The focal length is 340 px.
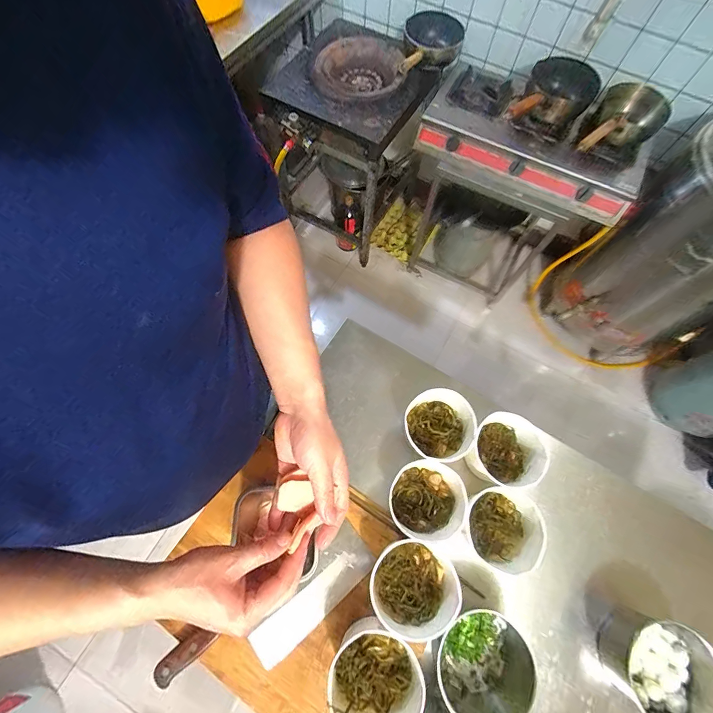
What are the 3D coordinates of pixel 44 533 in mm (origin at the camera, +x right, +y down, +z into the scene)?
(-227, 128, 249)

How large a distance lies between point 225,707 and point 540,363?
6.041 ft

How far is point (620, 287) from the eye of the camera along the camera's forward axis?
130.6 centimetres

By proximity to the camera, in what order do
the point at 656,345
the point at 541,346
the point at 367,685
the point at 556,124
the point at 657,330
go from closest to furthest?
the point at 367,685, the point at 556,124, the point at 657,330, the point at 656,345, the point at 541,346

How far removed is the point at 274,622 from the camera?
51.3cm

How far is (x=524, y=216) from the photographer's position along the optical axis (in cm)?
120.1

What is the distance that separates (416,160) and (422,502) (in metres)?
1.579

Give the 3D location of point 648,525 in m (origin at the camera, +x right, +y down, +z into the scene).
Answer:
(0.507, 0.293, 0.596)

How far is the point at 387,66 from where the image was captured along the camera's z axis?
3.754 ft

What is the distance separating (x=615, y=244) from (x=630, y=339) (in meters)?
0.357

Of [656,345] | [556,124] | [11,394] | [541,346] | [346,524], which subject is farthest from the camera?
[541,346]

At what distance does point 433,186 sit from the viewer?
63.44 inches

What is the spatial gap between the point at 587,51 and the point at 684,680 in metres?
1.607

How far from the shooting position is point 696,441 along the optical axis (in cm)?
135.6

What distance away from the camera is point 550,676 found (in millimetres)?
515

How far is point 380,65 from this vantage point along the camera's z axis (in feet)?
3.813

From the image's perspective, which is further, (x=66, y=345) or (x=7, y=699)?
(x=7, y=699)

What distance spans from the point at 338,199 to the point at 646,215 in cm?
115.4

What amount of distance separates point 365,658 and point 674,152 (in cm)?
162.7

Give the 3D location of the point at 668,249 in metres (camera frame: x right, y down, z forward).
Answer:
(0.987, -0.337, 1.082)

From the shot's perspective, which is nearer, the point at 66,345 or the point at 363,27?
the point at 66,345

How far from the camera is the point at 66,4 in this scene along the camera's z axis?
6.02 inches
